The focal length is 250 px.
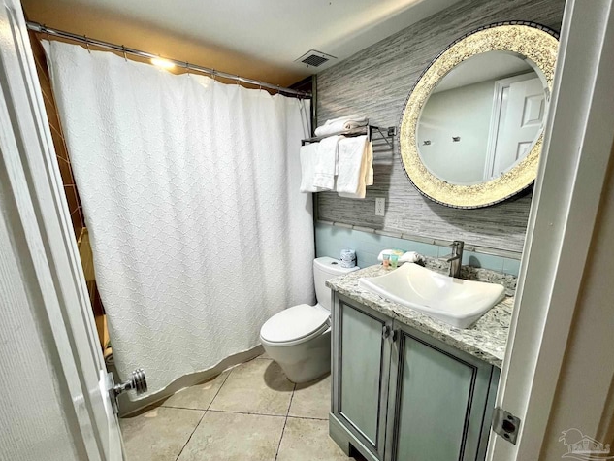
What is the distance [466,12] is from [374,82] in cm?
52

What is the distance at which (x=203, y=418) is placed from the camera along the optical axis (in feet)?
5.00

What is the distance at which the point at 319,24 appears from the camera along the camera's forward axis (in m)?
1.32

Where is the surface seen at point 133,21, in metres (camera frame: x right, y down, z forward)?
(-0.89, -1.07, 1.28)

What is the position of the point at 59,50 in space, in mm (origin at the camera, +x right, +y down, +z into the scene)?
(-1145, -829, 1154)

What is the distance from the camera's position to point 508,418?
0.45 metres

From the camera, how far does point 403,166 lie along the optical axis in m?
1.43

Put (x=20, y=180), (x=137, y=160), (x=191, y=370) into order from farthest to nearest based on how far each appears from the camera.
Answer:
(x=191, y=370), (x=137, y=160), (x=20, y=180)

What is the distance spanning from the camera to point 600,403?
0.36 metres

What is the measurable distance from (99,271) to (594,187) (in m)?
1.83

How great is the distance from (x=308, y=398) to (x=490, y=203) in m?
1.57

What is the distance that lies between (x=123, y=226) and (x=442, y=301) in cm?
170

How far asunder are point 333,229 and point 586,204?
1.71 meters

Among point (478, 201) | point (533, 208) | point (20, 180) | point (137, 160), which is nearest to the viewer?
point (20, 180)

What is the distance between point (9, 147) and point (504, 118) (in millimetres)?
1482

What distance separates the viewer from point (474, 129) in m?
1.17

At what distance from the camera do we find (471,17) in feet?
3.67

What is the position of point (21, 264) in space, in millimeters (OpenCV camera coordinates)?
(-316, 38, 276)

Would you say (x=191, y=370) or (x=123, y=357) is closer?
(x=123, y=357)

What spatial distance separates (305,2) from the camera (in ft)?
3.78

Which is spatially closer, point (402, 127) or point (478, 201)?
point (478, 201)

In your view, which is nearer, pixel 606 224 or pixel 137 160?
pixel 606 224

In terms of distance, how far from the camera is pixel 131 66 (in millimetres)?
1346
